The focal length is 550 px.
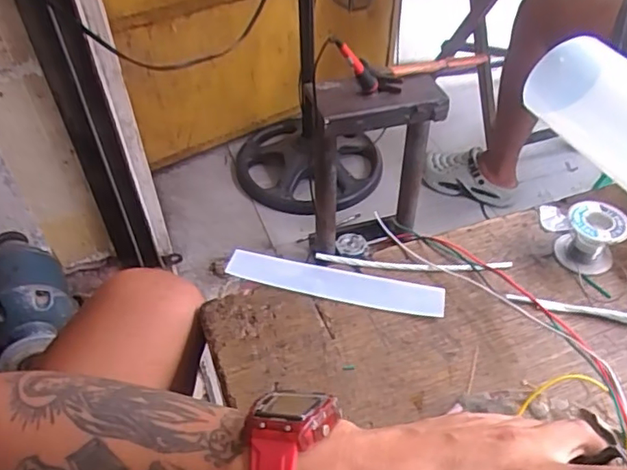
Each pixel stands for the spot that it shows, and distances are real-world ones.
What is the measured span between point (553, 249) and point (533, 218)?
40 mm

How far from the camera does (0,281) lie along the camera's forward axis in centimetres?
85.6

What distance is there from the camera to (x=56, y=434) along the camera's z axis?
28.7cm

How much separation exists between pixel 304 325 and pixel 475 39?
1368mm

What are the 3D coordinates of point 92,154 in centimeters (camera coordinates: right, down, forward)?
(-40.0, -14.2, 102.6)

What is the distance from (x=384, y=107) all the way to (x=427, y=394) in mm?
764

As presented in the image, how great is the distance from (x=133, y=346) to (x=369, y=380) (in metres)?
0.189

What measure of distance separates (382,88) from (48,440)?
940mm

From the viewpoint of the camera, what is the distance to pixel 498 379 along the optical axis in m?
0.391

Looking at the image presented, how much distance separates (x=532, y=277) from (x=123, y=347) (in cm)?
34.7

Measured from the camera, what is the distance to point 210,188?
63.84 inches

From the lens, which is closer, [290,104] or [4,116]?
[4,116]

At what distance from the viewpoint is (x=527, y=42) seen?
3.908 ft

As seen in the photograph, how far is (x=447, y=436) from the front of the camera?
0.267m

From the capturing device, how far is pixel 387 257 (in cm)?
48.4

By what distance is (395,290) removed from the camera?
0.453 metres

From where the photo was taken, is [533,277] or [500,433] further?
[533,277]

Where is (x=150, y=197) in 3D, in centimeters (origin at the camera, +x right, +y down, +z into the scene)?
(-32.3, -7.1, 111.4)

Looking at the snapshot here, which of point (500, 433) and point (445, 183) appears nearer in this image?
point (500, 433)

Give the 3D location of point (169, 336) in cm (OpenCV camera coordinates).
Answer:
(-11.6, 8.4, 44.2)

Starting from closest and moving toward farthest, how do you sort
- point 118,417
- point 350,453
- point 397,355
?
point 350,453
point 118,417
point 397,355

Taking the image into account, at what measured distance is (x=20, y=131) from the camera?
3.074 ft

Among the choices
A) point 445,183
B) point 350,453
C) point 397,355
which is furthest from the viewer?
point 445,183
